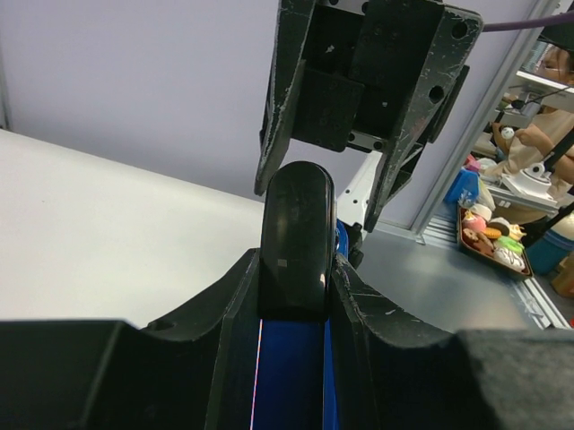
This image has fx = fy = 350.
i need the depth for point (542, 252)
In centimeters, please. 207.8
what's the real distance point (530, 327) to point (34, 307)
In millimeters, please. 842
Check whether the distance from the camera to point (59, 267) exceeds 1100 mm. No.
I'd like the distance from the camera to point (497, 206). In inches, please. 51.7
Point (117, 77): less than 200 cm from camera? Yes.
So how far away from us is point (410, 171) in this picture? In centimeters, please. 23.6
